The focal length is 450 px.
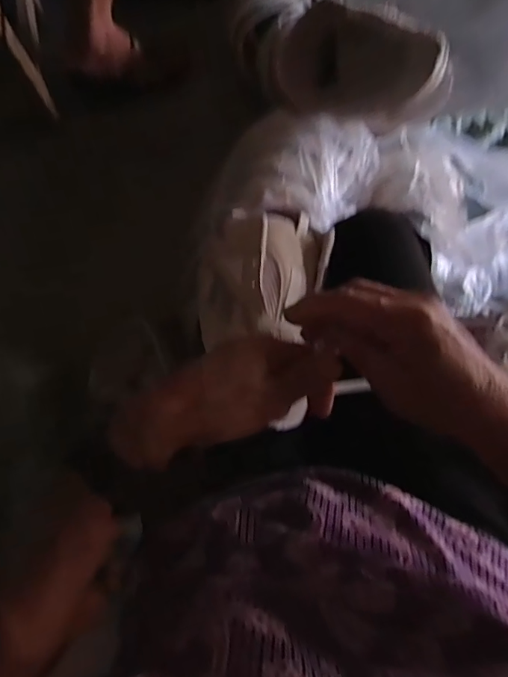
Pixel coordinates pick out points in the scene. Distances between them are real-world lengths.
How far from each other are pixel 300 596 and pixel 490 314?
24.61 inches

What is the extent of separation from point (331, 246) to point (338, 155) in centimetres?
25.3

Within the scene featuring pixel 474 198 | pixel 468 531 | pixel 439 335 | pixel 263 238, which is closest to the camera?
pixel 439 335

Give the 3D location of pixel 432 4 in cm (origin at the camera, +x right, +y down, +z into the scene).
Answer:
(35.3, -66.7, 96.5)

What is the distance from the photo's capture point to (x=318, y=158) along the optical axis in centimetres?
62.9

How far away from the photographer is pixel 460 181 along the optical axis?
78.8 cm

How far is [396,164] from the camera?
2.301ft

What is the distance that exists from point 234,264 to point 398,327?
0.712 feet

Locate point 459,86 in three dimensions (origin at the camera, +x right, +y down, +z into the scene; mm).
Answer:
(387, -481, 922)

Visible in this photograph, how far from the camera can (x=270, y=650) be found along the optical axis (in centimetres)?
23.3

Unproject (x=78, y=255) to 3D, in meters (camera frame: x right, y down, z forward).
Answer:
(-0.389, -0.182, 0.979)

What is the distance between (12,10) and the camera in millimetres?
812

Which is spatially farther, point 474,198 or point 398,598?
point 474,198

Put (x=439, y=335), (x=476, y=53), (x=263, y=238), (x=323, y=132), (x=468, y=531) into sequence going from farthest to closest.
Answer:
(x=476, y=53) → (x=323, y=132) → (x=263, y=238) → (x=468, y=531) → (x=439, y=335)

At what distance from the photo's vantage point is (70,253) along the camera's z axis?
965 millimetres

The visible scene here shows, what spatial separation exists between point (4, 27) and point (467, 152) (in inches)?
30.20

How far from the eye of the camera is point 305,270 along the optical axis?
1.476 feet

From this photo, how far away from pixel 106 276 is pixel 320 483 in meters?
0.81

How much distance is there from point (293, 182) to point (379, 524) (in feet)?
1.47

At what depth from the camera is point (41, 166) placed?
2.951ft

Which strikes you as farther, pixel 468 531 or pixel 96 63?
pixel 96 63

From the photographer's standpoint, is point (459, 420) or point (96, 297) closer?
point (459, 420)

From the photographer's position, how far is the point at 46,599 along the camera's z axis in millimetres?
238
